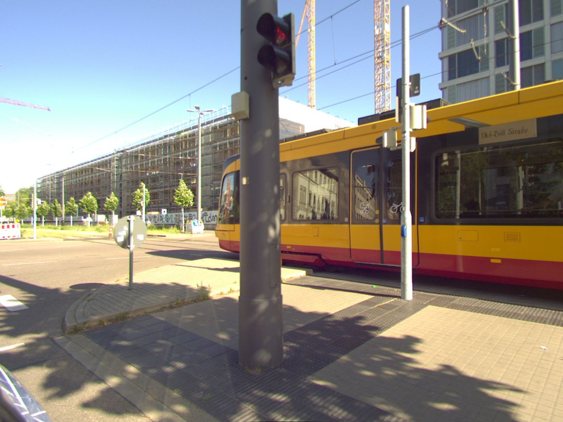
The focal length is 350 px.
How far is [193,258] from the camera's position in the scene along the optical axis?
1306 cm

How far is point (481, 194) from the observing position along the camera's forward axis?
19.2ft

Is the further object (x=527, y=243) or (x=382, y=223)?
(x=382, y=223)

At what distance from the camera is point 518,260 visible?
536cm

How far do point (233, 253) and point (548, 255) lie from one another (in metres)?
7.74

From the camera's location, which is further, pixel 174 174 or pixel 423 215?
pixel 174 174

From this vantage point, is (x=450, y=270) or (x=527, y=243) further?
(x=450, y=270)

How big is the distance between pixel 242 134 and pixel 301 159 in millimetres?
5456

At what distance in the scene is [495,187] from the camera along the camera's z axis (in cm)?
567

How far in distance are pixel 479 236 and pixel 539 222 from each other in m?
0.87

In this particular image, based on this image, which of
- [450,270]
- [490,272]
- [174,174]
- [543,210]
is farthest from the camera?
[174,174]

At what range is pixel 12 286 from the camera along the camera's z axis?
25.9ft

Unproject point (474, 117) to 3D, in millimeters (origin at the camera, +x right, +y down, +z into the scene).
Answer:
(3253, -1535, 5853)

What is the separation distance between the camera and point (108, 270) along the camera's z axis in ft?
33.2

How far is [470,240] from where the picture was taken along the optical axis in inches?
229

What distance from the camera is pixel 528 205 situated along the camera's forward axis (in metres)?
5.30

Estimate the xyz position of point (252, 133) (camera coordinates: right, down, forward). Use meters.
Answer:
(-0.27, -0.70, 3.24)

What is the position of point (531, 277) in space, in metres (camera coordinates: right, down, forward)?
(3.77, 0.98, 5.23)

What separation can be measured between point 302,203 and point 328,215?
1.40 m

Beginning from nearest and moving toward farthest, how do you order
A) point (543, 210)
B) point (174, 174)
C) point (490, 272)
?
point (543, 210) < point (490, 272) < point (174, 174)

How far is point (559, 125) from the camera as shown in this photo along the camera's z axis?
504cm

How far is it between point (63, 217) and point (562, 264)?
268 feet

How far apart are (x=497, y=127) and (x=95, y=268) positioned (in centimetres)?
1068
